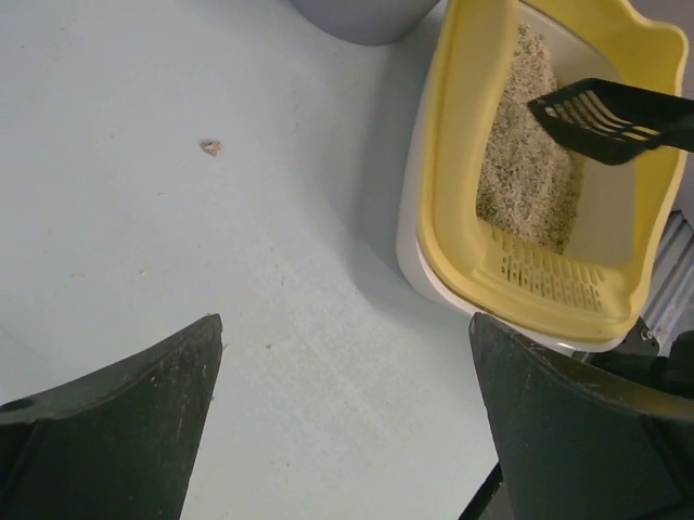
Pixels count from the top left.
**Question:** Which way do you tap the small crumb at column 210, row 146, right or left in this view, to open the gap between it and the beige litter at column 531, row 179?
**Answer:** left

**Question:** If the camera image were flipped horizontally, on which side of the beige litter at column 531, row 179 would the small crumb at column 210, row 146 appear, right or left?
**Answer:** right

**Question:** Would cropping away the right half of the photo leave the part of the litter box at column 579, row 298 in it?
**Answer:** no

